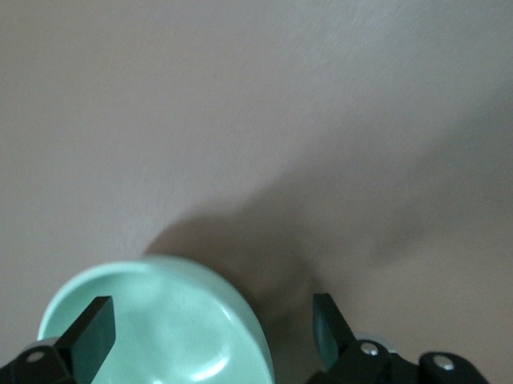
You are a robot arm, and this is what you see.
From the fingertips, the distance to the green bowl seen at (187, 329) comes to 2.7 inches.
